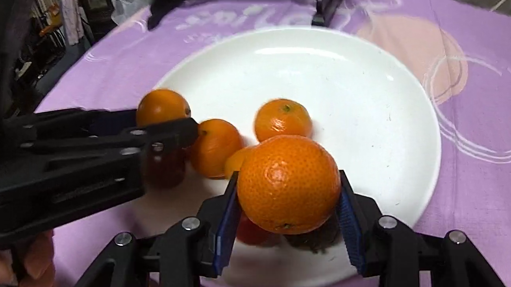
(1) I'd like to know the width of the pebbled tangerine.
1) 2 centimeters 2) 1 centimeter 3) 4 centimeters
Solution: 3
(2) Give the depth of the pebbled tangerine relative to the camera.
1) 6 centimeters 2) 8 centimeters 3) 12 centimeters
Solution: 2
